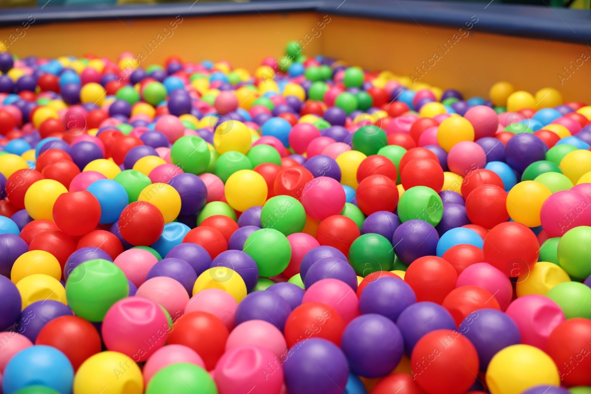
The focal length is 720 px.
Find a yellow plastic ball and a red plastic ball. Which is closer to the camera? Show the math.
Yellow plastic ball: at (541, 278), depth ~ 87.2 cm
Red plastic ball: at (71, 338), depth ~ 77.2 cm
Depths: 77.2 < 87.2
Closer: red plastic ball
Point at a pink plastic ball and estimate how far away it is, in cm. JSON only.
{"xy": [135, 328], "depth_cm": 76.5}
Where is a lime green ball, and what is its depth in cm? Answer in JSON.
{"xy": [95, 288], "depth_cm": 78.9}
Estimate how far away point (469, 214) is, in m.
1.03
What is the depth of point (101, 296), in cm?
79.0
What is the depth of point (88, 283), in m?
0.79
